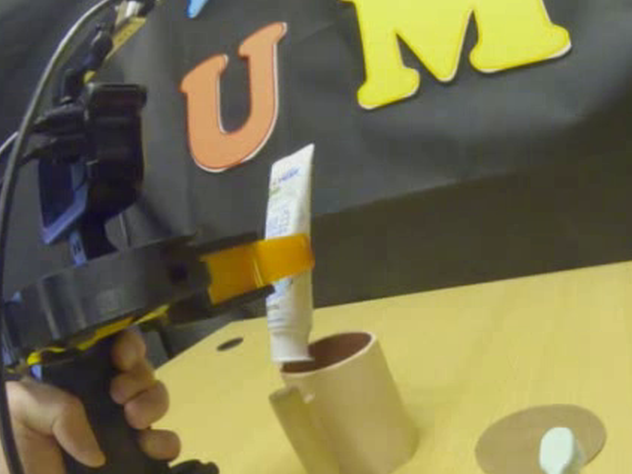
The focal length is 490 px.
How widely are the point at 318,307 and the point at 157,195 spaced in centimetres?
60.3

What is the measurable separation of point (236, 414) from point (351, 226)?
428mm

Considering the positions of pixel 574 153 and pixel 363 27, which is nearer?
pixel 574 153

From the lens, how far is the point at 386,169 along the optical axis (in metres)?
0.783

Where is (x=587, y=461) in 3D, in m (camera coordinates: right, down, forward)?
(0.150, 0.152, 0.220)

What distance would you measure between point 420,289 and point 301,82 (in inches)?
19.32

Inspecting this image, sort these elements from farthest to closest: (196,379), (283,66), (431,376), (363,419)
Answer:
(283,66) → (196,379) → (431,376) → (363,419)

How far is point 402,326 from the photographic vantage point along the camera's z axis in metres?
0.637

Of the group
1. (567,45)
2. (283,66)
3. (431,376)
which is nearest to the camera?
(431,376)

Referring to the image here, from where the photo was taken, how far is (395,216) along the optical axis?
30.95 inches

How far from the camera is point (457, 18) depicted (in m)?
0.678

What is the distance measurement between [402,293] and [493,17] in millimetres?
537

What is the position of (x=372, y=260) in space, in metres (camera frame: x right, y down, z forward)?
(0.099, 0.047, 0.828)

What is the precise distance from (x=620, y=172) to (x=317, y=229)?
1.708 ft

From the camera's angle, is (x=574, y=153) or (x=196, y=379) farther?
(x=196, y=379)

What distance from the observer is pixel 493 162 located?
0.674m

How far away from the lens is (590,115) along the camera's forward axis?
57.2cm

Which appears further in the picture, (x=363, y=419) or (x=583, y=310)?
(x=583, y=310)

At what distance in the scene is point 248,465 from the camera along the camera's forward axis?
0.382m

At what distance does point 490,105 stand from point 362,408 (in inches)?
21.71

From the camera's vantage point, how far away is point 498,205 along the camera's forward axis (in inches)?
27.03

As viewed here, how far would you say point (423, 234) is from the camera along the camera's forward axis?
0.767 metres

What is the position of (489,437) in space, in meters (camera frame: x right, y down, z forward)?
(0.112, 0.159, 0.293)
